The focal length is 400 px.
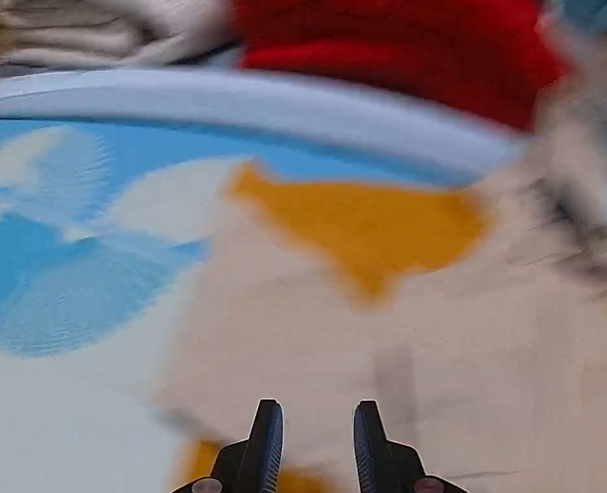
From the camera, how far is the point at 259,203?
16.37 inches

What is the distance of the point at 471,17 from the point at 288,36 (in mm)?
269

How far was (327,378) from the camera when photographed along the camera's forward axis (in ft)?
0.953

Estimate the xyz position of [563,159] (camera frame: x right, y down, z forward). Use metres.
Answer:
(0.376, -0.143, 0.487)

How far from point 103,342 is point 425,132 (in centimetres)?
46.4

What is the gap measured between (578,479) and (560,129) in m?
0.497

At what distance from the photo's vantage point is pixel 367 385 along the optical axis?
0.285 meters

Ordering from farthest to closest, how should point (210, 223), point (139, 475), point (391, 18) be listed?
point (391, 18), point (210, 223), point (139, 475)

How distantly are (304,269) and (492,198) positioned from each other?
222 mm

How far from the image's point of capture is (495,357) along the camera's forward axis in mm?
310

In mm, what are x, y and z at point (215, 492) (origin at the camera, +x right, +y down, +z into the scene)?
(-18, 49, 68)

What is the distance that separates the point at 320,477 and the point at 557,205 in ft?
1.377

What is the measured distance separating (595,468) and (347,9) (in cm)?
62.4

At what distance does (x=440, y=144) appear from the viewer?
0.504 metres

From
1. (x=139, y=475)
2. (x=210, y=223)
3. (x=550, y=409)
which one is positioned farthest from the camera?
(x=210, y=223)

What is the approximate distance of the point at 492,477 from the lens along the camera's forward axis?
0.243 meters

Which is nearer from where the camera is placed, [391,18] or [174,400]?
[174,400]

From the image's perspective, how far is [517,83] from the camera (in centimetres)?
50.6

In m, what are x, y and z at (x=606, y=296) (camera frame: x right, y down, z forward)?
(0.361, 0.044, 0.373)

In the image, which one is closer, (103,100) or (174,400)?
(174,400)

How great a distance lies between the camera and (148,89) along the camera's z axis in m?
0.513

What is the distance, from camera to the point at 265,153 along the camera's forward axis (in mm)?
476

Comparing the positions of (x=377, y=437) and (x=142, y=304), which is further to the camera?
(x=142, y=304)
